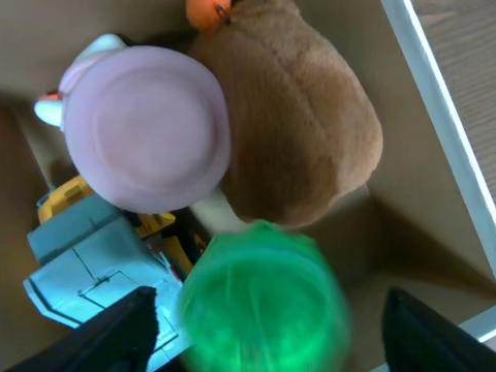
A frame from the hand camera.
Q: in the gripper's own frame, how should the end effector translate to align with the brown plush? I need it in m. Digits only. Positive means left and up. -0.017, 0.036
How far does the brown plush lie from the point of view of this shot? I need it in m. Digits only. 0.132
